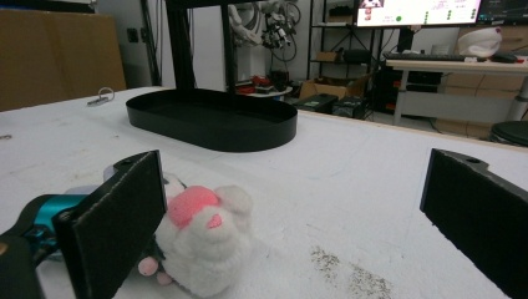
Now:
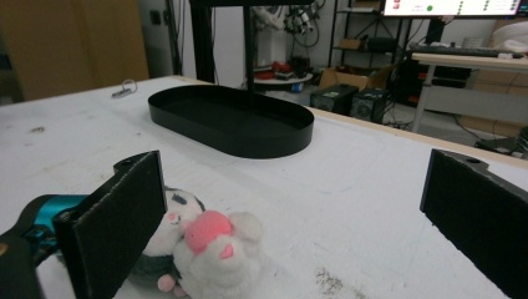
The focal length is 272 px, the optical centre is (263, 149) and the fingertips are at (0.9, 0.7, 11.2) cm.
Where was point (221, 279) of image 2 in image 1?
[209, 251]
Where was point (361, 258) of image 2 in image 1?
[356, 234]
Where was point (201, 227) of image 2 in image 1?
[184, 200]
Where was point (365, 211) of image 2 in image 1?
[355, 192]
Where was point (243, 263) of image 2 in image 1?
[233, 233]
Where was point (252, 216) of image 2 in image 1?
[240, 189]
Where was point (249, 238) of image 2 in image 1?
[238, 210]
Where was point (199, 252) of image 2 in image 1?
[184, 225]
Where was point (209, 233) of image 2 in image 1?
[194, 205]
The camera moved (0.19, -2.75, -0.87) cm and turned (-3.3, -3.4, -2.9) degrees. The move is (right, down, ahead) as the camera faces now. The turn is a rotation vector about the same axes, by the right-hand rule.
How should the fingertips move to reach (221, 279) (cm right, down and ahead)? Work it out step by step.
In image 1: (209, 251)
Lens distortion: small
With the camera's turn undone = (209, 251) rotated by (3.3, 3.4, 2.9) degrees = (222, 230)
Disparity in y = 230 - 279 = -49 px
Pixels from centre = 230 - 149 = 81 px
Depth = (focal length × move down - pixels from centre × move ahead) / disparity = (272 × (-2.75) - 81 × (-0.87)) / (-49) = (-748 - (-70.47)) / (-49) = -677.53 / (-49) = 13.8 cm
Right of the camera = (x - centre x) × depth / focal length = (221 - 263) × 13.8 / 272 = -2.1 cm
Down from the camera = (y - centre y) × depth / focal length = (279 - 149) × 13.8 / 272 = 6.6 cm
From the fingertips = (right, down, depth) - fingertips = (-2.1, 6.6, 13.8) - (0.9, 0.7, 11.2) = (-3.0, 5.9, 2.6) cm
Between the fingers? no
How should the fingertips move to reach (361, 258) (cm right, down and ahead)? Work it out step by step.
In image 1: (356, 234)
Lens distortion: small
With the camera's turn undone = (356, 234) rotated by (3.3, 3.4, 2.9) degrees = (369, 224)
Disparity in y = 224 - 258 = -34 px
Pixels from centre = 224 - 149 = 75 px
Depth = (focal length × move down - pixels from centre × move ahead) / disparity = (272 × (-2.75) - 75 × (-0.87)) / (-34) = (-748 - (-65.25)) / (-34) = -682.75 / (-34) = 20.1 cm
Right of the camera ≈ 7.3 cm
Down from the camera ≈ 8.2 cm
From the fingertips = (right, down, depth) - fingertips = (7.3, 8.2, 20.1) - (0.9, 0.7, 11.2) = (6.4, 7.5, 8.9) cm
Between the fingers? no
